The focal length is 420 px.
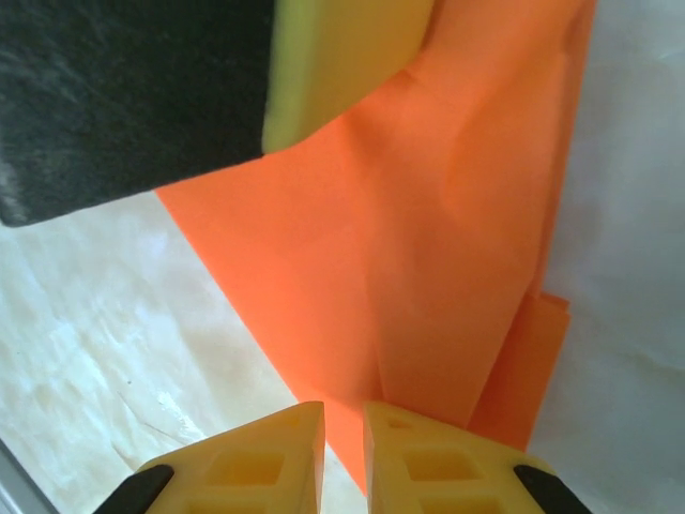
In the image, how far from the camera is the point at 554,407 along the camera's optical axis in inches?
3.24

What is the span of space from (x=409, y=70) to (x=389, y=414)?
0.215 ft

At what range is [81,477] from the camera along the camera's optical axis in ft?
0.619

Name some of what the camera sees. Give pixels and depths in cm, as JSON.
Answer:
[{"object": "orange paper", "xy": [428, 246], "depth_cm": 8.2}]

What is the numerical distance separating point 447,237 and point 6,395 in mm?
235

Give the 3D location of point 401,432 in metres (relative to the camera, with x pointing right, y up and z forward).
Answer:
(0.010, -0.030, 0.074)

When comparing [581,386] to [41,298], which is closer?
[581,386]

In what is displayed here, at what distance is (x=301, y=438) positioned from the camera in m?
0.072

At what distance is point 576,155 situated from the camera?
0.229 feet

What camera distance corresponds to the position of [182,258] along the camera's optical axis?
121 millimetres

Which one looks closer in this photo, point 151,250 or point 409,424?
point 409,424

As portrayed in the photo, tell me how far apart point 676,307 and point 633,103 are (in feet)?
0.112

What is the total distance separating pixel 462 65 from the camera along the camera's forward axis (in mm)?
73

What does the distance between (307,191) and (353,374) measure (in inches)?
1.74

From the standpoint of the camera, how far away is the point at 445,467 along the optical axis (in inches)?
2.79

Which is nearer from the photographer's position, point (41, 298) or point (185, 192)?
point (185, 192)

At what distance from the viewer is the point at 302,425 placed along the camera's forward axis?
7.7 centimetres

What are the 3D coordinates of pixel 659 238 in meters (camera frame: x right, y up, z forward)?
(0.051, 0.004, 0.067)
